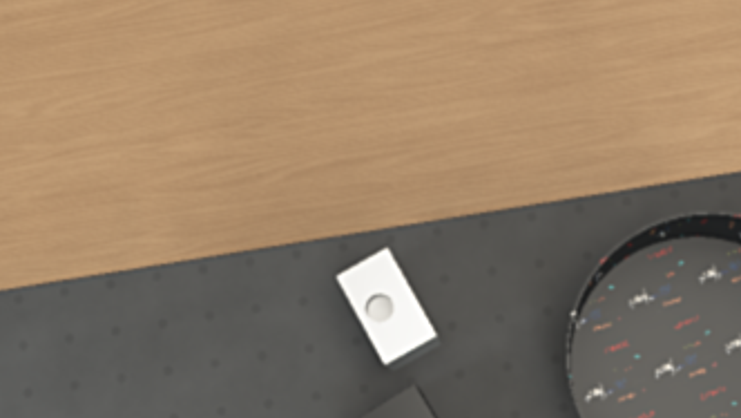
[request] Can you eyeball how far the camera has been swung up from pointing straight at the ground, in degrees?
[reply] Roughly 12°.
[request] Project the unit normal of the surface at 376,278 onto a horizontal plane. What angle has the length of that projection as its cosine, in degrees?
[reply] Roughly 90°.
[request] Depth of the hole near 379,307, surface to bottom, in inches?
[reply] Roughly 0.7 inches.
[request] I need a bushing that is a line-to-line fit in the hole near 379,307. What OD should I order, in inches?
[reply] Roughly 0.8 inches.
